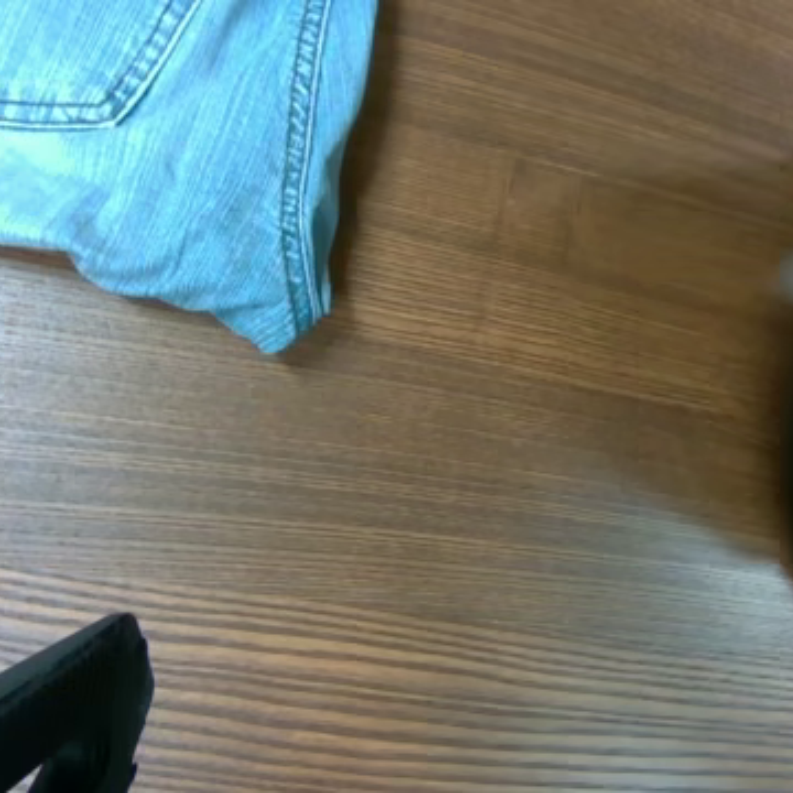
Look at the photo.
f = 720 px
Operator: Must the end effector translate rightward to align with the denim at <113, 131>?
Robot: no
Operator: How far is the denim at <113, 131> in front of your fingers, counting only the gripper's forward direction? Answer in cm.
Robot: 20.8cm
